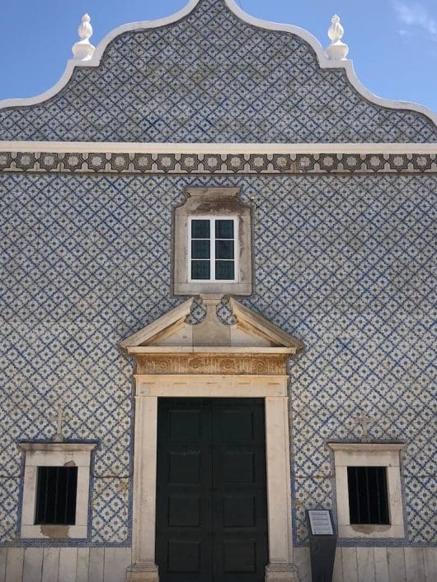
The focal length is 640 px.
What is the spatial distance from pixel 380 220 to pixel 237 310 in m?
2.61

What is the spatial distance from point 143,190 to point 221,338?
100 inches

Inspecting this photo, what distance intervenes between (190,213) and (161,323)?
1.74m

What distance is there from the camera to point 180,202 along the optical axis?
960 cm

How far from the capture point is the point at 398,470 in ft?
29.3

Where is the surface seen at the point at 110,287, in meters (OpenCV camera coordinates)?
(-1.58, -0.05, 9.32)

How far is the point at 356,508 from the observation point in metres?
8.91

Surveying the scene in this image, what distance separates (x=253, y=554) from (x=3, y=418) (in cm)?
386

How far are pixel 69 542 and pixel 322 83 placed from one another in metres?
7.74

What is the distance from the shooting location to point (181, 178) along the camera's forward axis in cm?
971

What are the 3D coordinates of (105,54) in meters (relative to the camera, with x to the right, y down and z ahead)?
(-1.82, -3.83, 10.19)

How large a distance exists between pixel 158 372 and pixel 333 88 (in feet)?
17.2

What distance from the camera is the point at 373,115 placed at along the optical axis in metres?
10.1

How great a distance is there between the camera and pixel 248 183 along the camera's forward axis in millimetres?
9740

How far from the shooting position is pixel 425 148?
32.4 ft

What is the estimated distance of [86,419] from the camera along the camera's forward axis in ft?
29.2

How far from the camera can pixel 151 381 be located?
897 cm

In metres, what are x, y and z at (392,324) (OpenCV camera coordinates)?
(2.49, 0.48, 9.37)
